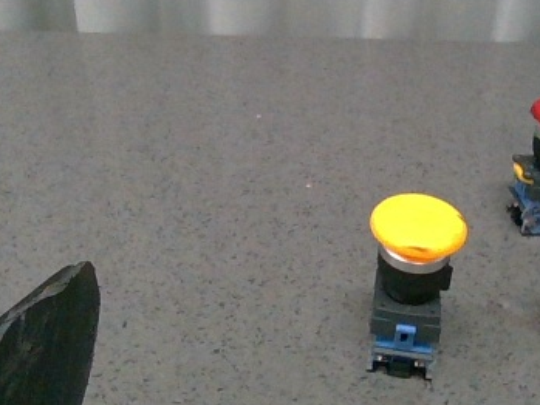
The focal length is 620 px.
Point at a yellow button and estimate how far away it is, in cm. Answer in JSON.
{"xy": [418, 226], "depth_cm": 24.8}
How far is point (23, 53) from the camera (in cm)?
61.4
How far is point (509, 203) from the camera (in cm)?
39.3
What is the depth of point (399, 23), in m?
0.657
